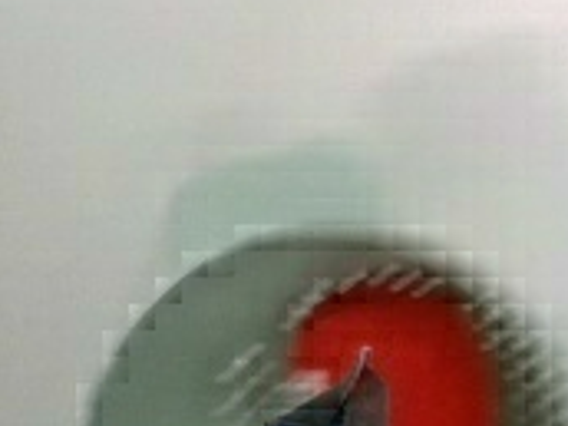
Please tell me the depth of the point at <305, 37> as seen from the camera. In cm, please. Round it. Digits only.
32
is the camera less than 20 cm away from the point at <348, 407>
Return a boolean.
True
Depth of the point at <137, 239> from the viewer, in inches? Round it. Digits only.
13
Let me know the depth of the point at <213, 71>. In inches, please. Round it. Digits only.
13
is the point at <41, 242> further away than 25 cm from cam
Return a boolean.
True
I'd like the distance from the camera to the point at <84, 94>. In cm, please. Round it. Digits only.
33
